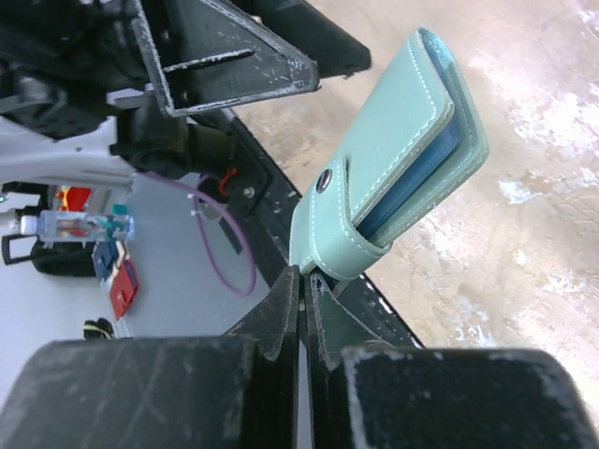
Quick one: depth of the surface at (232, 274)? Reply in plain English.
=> The image puts the surface at (232, 274) at a depth of 0.500 m.
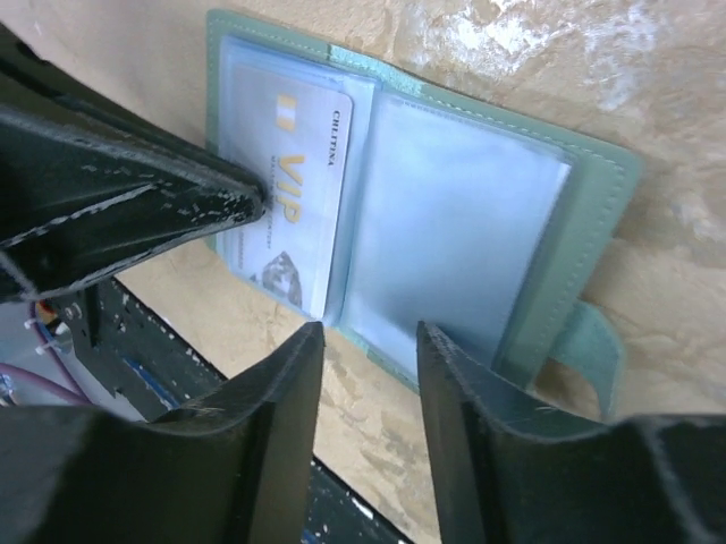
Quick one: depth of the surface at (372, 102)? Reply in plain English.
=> The image puts the surface at (372, 102) at a depth of 0.135 m.
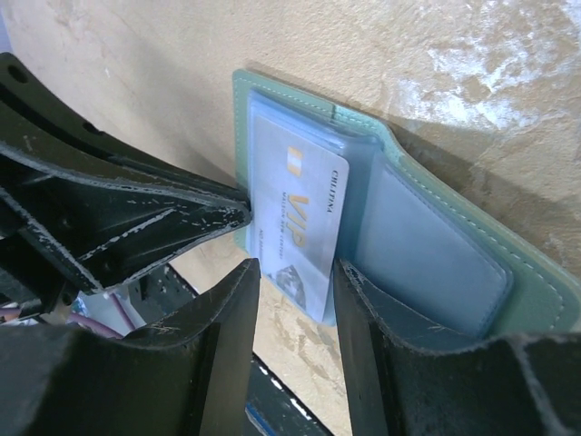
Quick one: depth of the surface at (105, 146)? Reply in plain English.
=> The image puts the surface at (105, 146) at a depth of 0.158 m.
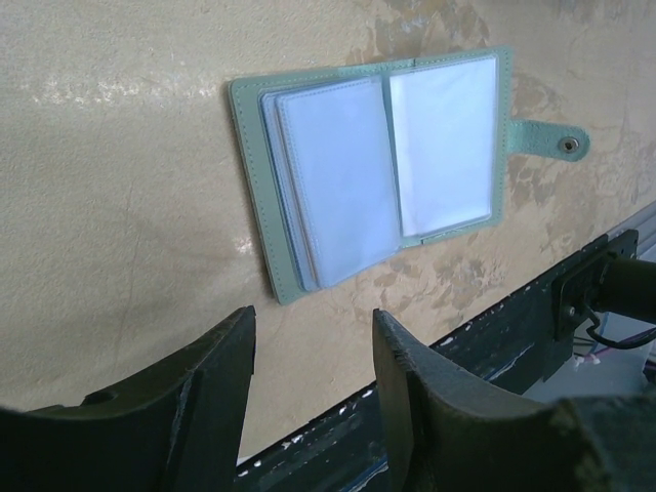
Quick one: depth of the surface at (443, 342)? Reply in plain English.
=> The image puts the surface at (443, 342) at a depth of 0.298 m.
